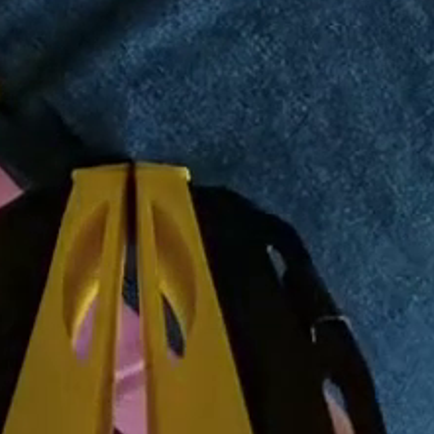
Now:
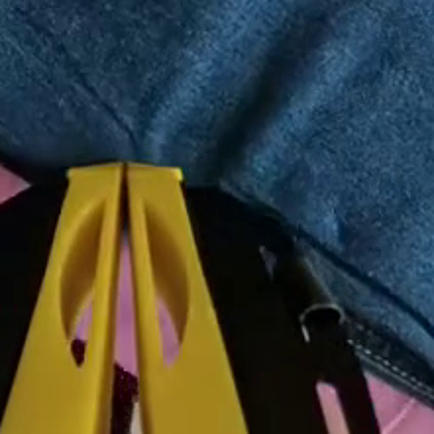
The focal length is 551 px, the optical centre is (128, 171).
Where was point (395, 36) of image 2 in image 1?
out of view
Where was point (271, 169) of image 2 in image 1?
[88, 97]
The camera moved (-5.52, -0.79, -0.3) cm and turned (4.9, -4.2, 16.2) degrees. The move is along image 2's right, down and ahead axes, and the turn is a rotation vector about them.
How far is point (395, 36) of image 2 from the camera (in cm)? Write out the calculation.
In image 1: out of view, so can't triangulate
Depth ≈ 19.6 cm
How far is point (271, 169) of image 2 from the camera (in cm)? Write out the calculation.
In image 1: (88, 97)
Lens distortion: small
Corrected for the turn = (88, 97) rotated by (-4.9, 4.2, -16.2) degrees = (116, 152)
Parallax in x = 116 − 271 = -155 px
Pixels from centre = 116 − 128 = -12 px
Depth = (focal length × move right − pixels from centre × move ahead) ÷ parallax = (551 × (-5.52) − (-12) × (-0.3)) ÷ (-155) = (-3041.52 − 3.6) ÷ (-155) = -3045.12 ÷ (-155) = 19.6 cm
